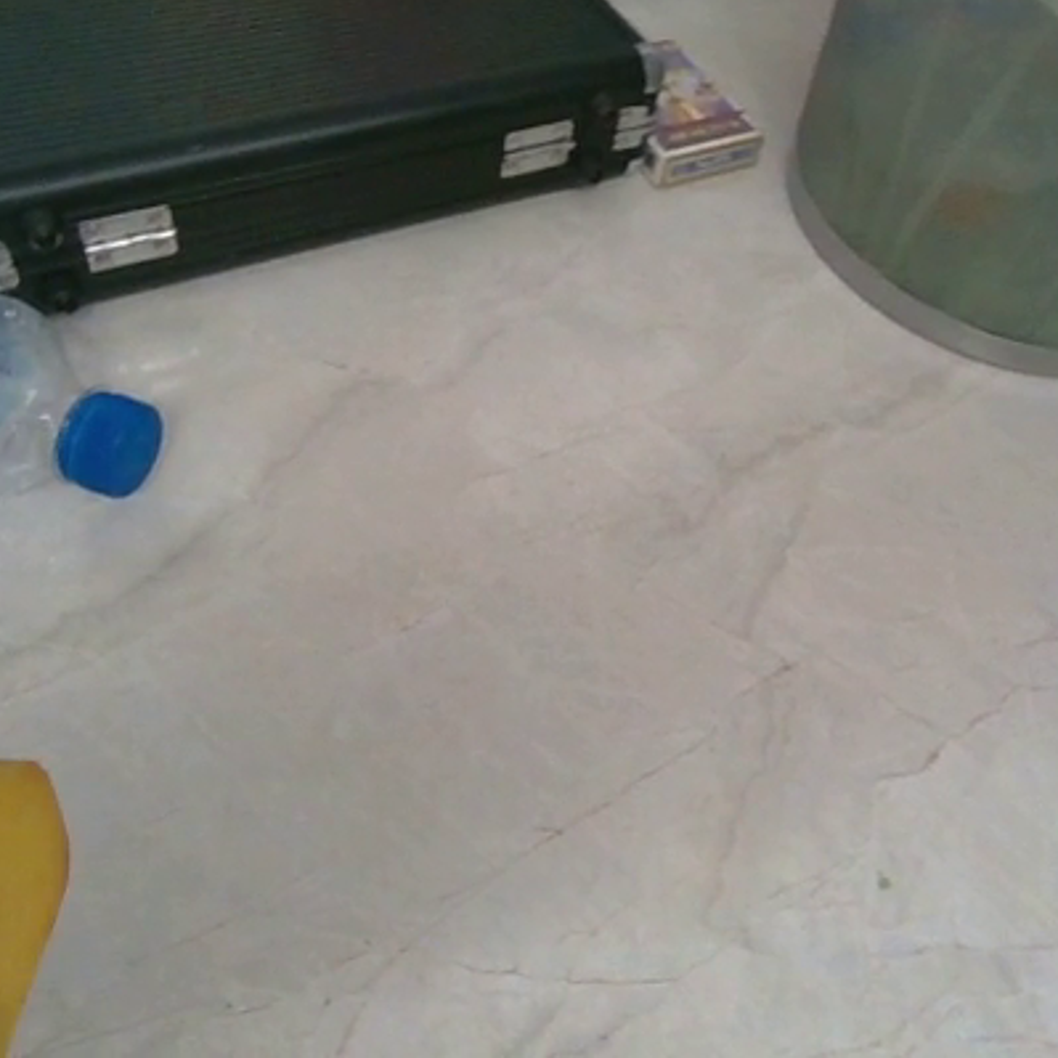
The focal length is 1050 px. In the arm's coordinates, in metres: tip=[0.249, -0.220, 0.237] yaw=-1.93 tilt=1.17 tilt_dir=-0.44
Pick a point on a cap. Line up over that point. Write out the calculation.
Cap: at (115, 433)
Going straight down, the gripper lands: below the image
Gap right in the image ~ -0.113 m
Gap up in the image ~ 0.175 m
Image right, in the arm's axes = (cos(yaw), sin(yaw)) = (cos(-1.93), sin(-1.93)) = (-0.352, -0.936)
Image up, in the arm's axes = (-sin(yaw), cos(yaw)) = (0.936, -0.352)
Move = gap right * image right + gap up * image up = -0.113 * (-0.352, -0.936) + 0.175 * (0.936, -0.352) = (0.204, 0.044) m
Target = tip + move = (0.249, -0.220) + (0.204, 0.044) = (0.453, -0.176) m
Distance to move = sqrt(0.204**2 + 0.044**2) = 0.209 m
Lined up before the move (within 0.02 m)? 0.209 >= 0.02, so no
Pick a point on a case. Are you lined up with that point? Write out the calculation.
Case: at (149, 83)
Going straight down, the gripper lands: below the image
Gap right in the image ~ -0.134 m
Gap up in the image ~ 0.317 m
Image right, in the arm's axes = (cos(yaw), sin(yaw)) = (cos(-1.93), sin(-1.93)) = (-0.352, -0.936)
Image up, in the arm's axes = (-sin(yaw), cos(yaw)) = (0.936, -0.352)
Move = gap right * image right + gap up * image up = -0.134 * (-0.352, -0.936) + 0.317 * (0.936, -0.352) = (0.344, 0.014) m
Target = tip + move = (0.249, -0.220) + (0.344, 0.014) = (0.593, -0.206) m
Distance to move = sqrt(0.344**2 + 0.014**2) = 0.344 m
Lined up (within 0.02 m)? 0.344 >= 0.02, so no
